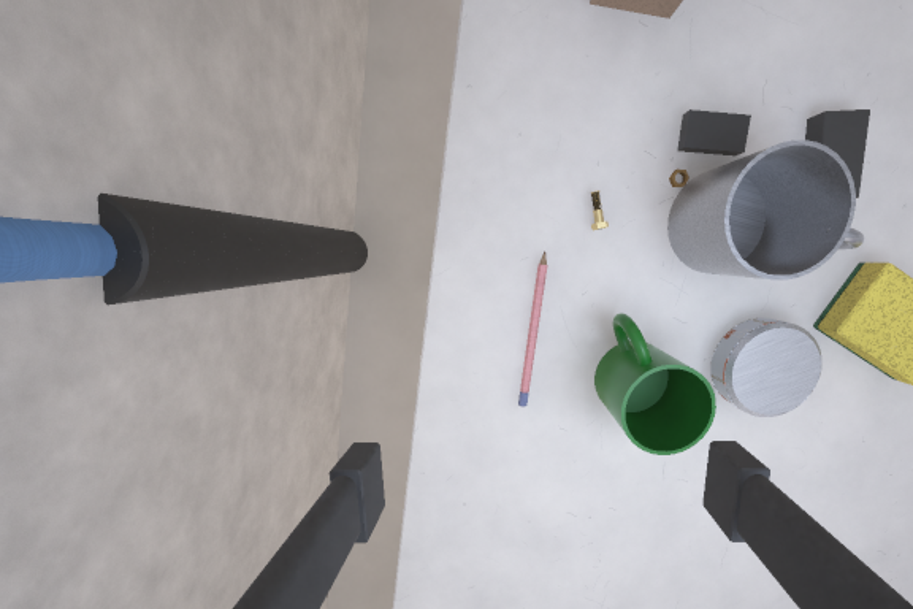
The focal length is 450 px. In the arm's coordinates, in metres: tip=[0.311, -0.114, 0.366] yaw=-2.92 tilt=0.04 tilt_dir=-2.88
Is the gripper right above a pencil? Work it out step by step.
Pencil: pixel (533, 330)
Where the gripper would land: (510, 327)
Offset right in the image ≈ 0.020 m
Offset up in the image ≈ -0.002 m
Image right, in the arm's axes = (cos(yaw), sin(yaw)) = (cos(-2.92), sin(-2.92)) = (-0.976, -0.220)
Image up, in the arm's axes = (-sin(yaw), cos(yaw)) = (0.220, -0.976)
Move = offset right · image right + offset up · image up = 0.020 · (-0.976, -0.220) + (-0.002) · (0.220, -0.976) = (-0.020, -0.002) m
Goal = tip + move = (0.311, -0.114) + (-0.020, -0.002) = (0.291, -0.116) m
Length of the move = √((-0.020)² + (-0.002)²) = 0.02010 m
Lined up (within 0.02 m)? 0.02010 ≥ 0.02, so no
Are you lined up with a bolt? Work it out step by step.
Bolt: pixel (598, 213)
Where the gripper would land: (510, 327)
Offset right in the image ≈ 0.073 m
Offset up in the image ≈ 0.095 m
Image right, in the arm's axes = (cos(yaw), sin(yaw)) = (cos(-2.92), sin(-2.92)) = (-0.976, -0.220)
Image up, in the arm's axes = (-sin(yaw), cos(yaw)) = (0.220, -0.976)
Move = offset right · image right + offset up · image up = 0.073 · (-0.976, -0.220) + 0.095 · (0.220, -0.976) = (-0.050, -0.109) m
Goal = tip + move = (0.311, -0.114) + (-0.050, -0.109) = (0.261, -0.223) m
Length of the move = √((-0.050)² + (-0.109)²) = 0.120 m
Lined up (within 0.02 m)? 0.120 ≥ 0.02, so no
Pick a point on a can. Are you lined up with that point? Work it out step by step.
Can: pixel (766, 367)
Where the gripper would land: (510, 327)
Offset right in the image ≈ 0.217 m
Offset up in the image ≈ -0.032 m
Image right, in the arm's axes = (cos(yaw), sin(yaw)) = (cos(-2.92), sin(-2.92)) = (-0.976, -0.220)
Image up, in the arm's axes = (-sin(yaw), cos(yaw)) = (0.220, -0.976)
Move = offset right · image right + offset up · image up = 0.217 · (-0.976, -0.220) + (-0.032) · (0.220, -0.976) = (-0.219, -0.017) m
Goal = tip + move = (0.311, -0.114) + (-0.219, -0.017) = (0.092, -0.131) m
Length of the move = √((-0.219)² + (-0.017)²) = 0.220 m
Lined up (within 0.02 m)? 0.220 ≥ 0.02, so no
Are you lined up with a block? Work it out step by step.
Block: pixel (714, 132)
Where the gripper would land: (510, 327)
Offset right in the image ≈ 0.161 m
Offset up in the image ≈ 0.154 m
Image right, in the arm's axes = (cos(yaw), sin(yaw)) = (cos(-2.92), sin(-2.92)) = (-0.976, -0.220)
Image up, in the arm's axes = (-sin(yaw), cos(yaw)) = (0.220, -0.976)
Move = offset right · image right + offset up · image up = 0.161 · (-0.976, -0.220) + 0.154 · (0.220, -0.976) = (-0.123, -0.186) m
Goal = tip + move = (0.311, -0.114) + (-0.123, -0.186) = (0.188, -0.300) m
Length of the move = √((-0.123)² + (-0.186)²) = 0.223 m
Lined up (within 0.02 m)? 0.223 ≥ 0.02, so no
